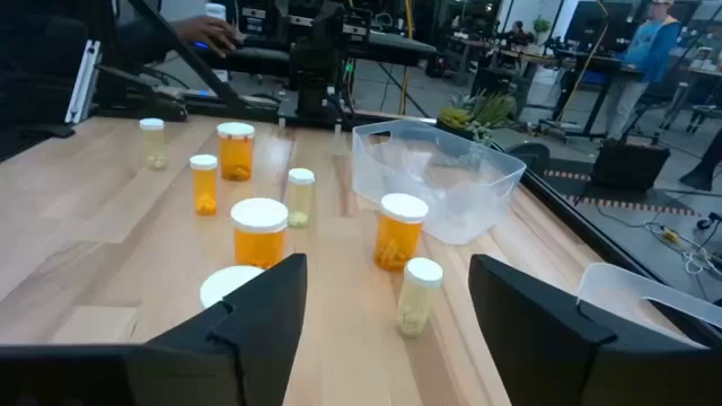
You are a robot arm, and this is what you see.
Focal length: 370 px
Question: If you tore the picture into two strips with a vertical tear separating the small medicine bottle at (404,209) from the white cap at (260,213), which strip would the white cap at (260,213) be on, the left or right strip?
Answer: Left

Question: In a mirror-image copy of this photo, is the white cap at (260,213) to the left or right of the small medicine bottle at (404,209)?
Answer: Right

